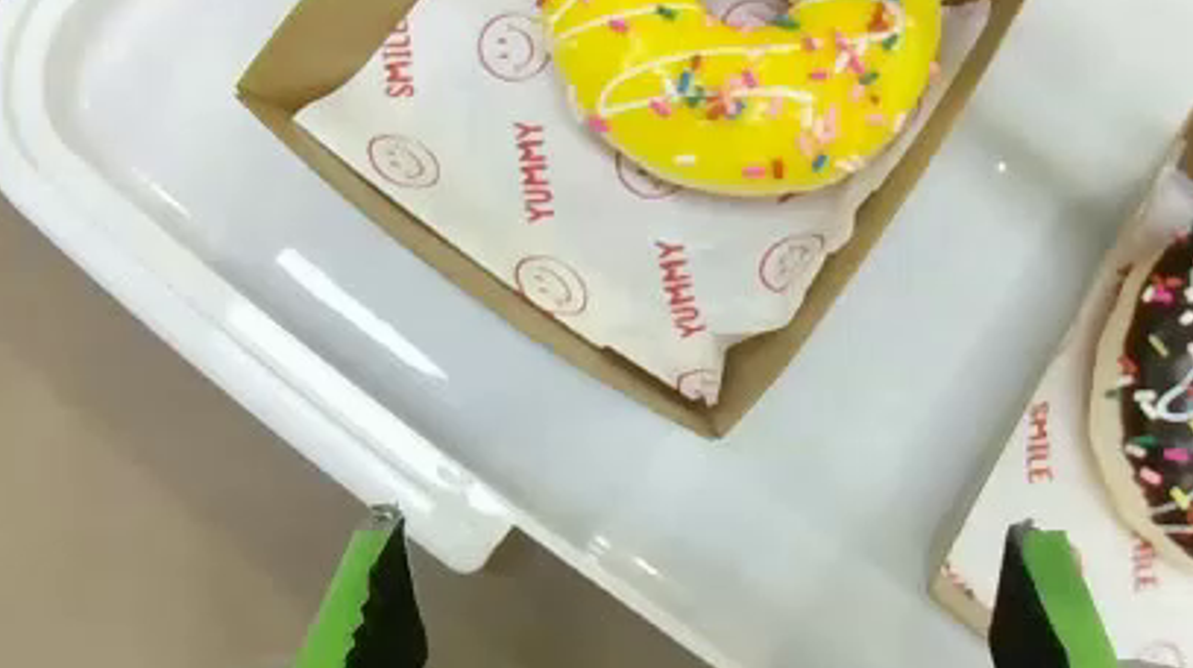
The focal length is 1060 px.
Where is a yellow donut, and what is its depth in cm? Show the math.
Pixel: (775, 109)
Edge pixels: (540, 5), (939, 5)
Apparent span = 939 - 540 = 399 px
True span: about 9.2 cm
Depth = focal length * true span / apparent span = 1060 * 9.2 / 399 = 24.4 cm
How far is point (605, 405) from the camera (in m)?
0.247
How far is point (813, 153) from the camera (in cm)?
22.8
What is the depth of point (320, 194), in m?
0.246
